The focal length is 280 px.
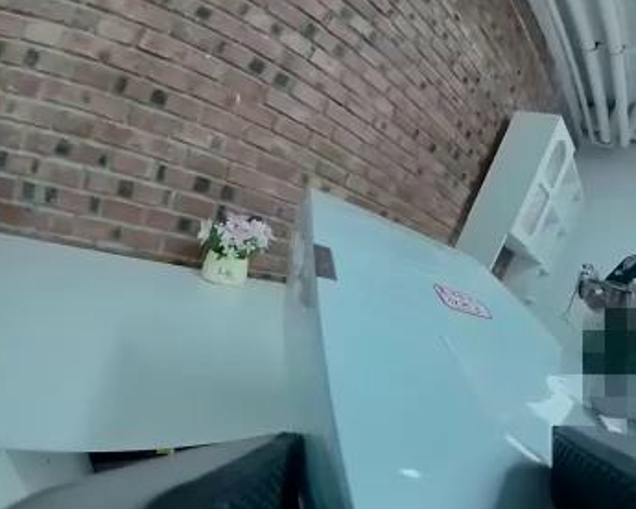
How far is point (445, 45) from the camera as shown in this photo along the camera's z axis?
3.069 ft

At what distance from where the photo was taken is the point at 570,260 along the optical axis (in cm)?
151.2

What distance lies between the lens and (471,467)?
54 millimetres

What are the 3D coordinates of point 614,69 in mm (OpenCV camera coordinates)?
(1504, -1191, 869)

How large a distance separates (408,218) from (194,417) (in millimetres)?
1072

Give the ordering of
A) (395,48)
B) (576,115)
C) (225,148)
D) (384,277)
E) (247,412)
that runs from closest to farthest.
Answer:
(384,277), (247,412), (225,148), (395,48), (576,115)

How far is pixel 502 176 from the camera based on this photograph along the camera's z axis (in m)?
1.15

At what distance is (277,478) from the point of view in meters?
0.06

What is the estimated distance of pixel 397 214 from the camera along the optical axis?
3.751 ft

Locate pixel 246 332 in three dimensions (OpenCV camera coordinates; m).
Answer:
(-0.157, 0.160, 0.600)

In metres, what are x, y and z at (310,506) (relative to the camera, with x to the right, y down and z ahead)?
(-0.008, 0.067, 0.061)

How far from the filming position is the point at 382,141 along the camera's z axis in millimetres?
997

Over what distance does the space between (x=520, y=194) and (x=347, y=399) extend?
1365mm

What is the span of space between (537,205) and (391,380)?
59.58 inches

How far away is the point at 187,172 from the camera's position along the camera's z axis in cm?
78.0

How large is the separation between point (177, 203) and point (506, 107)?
5.039ft

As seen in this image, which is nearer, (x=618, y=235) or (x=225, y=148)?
(x=225, y=148)

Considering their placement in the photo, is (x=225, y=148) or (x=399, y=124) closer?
(x=225, y=148)

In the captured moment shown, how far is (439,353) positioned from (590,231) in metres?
2.38

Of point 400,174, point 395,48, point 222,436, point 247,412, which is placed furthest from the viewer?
point 400,174

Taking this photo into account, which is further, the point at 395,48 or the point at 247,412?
the point at 395,48

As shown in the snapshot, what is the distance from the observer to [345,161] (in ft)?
3.17

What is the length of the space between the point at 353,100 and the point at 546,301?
1.92 m
